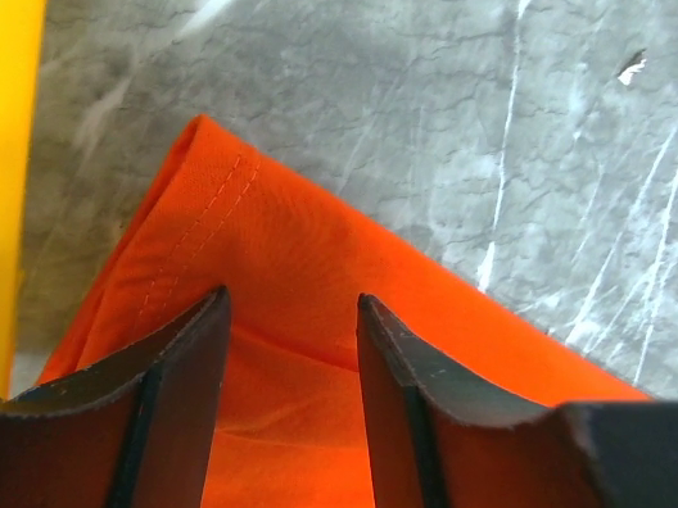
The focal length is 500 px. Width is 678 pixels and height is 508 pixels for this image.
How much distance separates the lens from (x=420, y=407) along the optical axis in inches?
2.83

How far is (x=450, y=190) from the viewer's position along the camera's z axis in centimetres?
17.7

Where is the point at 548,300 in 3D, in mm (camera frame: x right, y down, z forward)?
(87, 19, 213)

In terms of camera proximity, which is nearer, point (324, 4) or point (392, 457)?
point (392, 457)

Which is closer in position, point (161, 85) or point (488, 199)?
point (161, 85)

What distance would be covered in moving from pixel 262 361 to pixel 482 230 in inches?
3.68

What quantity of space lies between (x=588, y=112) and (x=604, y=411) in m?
0.19

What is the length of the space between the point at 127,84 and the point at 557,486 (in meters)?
0.13

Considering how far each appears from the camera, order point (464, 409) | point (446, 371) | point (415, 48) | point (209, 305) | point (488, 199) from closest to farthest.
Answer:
point (464, 409) → point (446, 371) → point (209, 305) → point (415, 48) → point (488, 199)

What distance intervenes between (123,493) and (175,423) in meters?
0.03

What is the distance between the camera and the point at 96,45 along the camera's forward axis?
120mm

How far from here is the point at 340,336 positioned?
0.16 metres

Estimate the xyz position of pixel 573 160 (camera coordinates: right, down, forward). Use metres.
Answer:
(0.090, -0.036, 0.197)

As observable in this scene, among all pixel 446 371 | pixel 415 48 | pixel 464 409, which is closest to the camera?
pixel 464 409

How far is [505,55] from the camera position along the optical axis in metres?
0.17

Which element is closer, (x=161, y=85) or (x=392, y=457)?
(x=392, y=457)

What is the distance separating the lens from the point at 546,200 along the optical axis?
19.6cm

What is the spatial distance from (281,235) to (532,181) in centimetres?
10.3

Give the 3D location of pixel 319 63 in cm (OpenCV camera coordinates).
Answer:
(-0.6, -5.6, 14.5)

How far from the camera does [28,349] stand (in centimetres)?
13.3

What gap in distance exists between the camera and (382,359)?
0.10 metres

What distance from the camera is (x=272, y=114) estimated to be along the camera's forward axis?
143 mm

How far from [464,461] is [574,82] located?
0.577 ft
